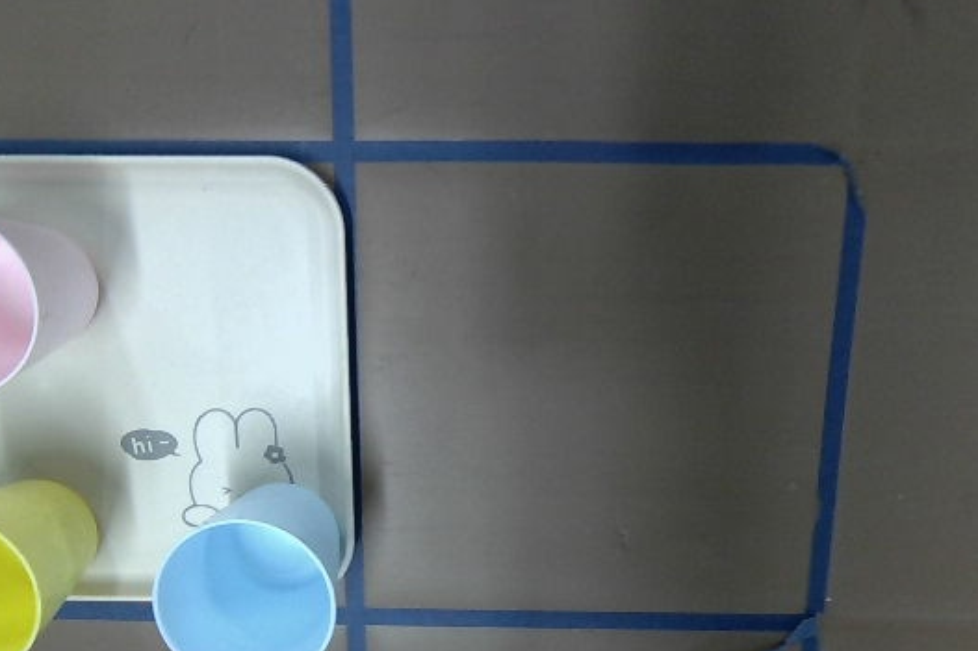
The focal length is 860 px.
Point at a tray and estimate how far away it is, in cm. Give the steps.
Position in the image: (203, 386)
Edge pixels: (106, 156), (106, 598)
Size in pixels = 598 − 156 = 442 px
Real size ≈ 22.3 cm
Distance = focal length × real size ÷ size in pixels = 860 × 22.3 ÷ 442 = 43.4 cm
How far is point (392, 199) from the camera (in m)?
0.405
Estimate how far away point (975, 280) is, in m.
0.409
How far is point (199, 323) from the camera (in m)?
0.417
